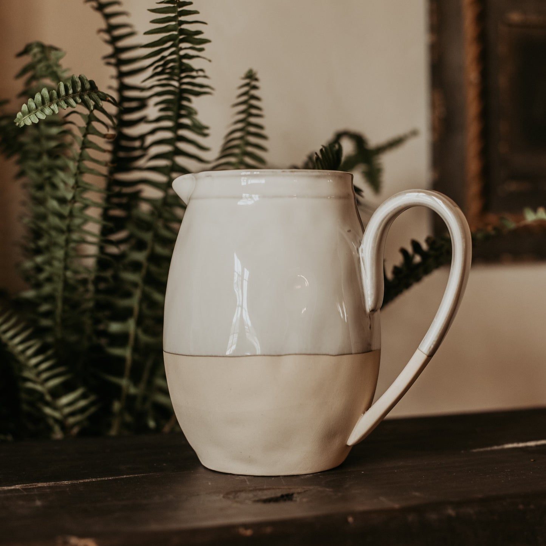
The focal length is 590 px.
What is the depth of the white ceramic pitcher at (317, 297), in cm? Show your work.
Edge pixels: (164, 302), (460, 302)
Real span ≈ 23.6 cm
Apparent span = 460 − 164 = 296 px
Distance from the camera = focal length × real span / apparent span = 590 × 23.6 / 296 = 47.0 cm
